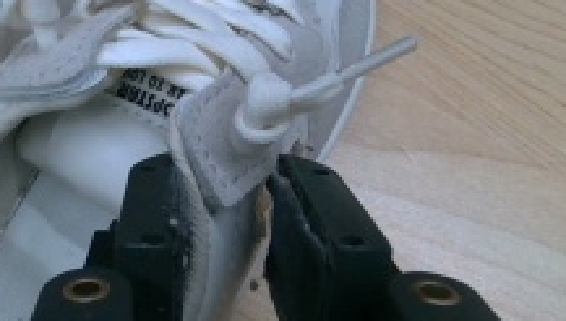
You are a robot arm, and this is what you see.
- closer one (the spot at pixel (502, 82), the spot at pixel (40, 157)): The spot at pixel (40, 157).
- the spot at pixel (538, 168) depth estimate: 0.178 meters.
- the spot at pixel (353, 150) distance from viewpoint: 0.169 meters.
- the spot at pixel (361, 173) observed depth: 0.167 meters.
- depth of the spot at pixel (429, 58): 0.185 meters.
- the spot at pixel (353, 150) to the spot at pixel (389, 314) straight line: 0.100 meters.
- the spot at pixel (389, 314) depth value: 0.072 meters.
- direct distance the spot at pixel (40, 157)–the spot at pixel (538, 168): 0.141 meters.
